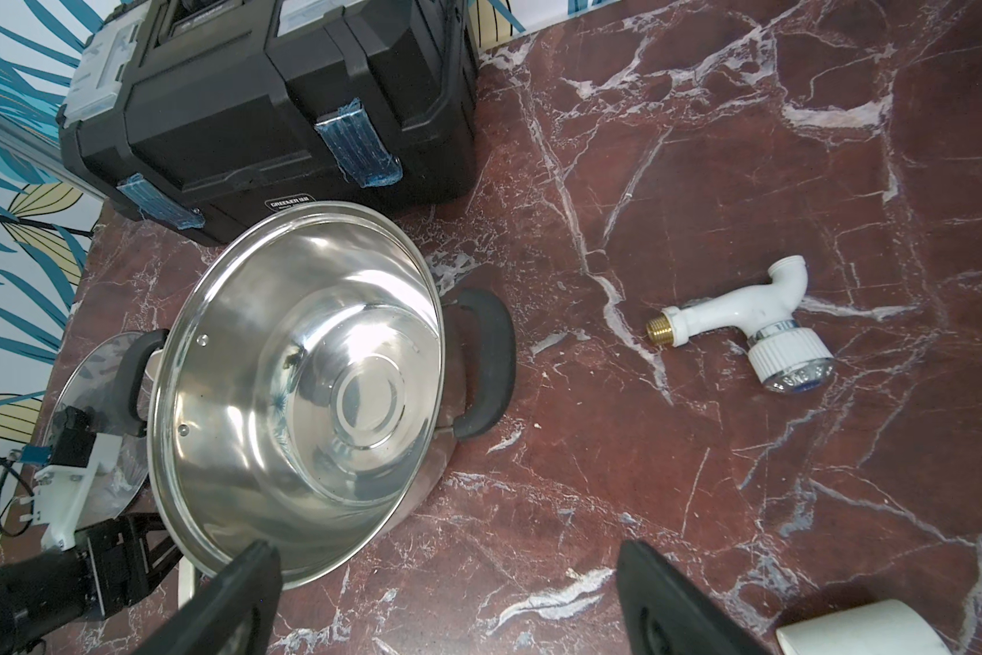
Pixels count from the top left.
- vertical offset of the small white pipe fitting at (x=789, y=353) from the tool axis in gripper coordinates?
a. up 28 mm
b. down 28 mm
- b
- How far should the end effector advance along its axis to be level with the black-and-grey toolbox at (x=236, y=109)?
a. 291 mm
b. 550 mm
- a
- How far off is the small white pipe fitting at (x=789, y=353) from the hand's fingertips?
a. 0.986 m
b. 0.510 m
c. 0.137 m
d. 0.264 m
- d
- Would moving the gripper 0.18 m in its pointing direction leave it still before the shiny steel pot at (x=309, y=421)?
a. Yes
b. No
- a
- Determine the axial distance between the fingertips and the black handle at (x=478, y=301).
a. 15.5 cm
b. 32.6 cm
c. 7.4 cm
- a
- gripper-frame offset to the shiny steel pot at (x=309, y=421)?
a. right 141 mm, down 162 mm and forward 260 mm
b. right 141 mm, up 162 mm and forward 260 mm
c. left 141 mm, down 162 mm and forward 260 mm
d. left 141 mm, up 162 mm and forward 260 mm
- c
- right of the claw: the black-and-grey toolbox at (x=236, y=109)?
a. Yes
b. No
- b
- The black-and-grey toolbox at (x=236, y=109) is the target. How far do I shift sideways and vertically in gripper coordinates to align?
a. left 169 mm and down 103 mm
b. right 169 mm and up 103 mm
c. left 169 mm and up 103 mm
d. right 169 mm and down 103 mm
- c
